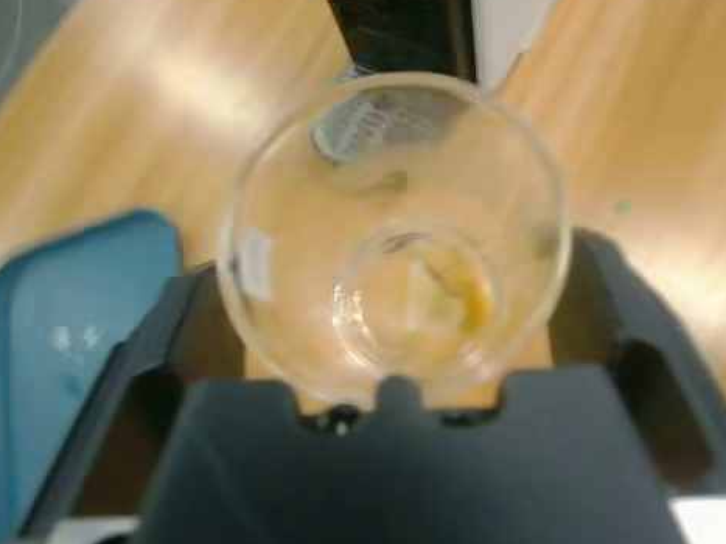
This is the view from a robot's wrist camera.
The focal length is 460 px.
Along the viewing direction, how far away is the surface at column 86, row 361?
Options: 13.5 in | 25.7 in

13.5 in

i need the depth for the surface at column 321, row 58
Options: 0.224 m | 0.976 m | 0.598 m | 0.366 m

0.366 m

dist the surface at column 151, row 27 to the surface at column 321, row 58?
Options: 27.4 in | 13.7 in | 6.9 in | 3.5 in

6.9 in

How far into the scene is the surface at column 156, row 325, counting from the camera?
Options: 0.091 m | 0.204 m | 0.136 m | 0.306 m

0.091 m

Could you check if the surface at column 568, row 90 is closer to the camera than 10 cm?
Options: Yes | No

No

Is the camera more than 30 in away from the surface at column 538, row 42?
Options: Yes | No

No

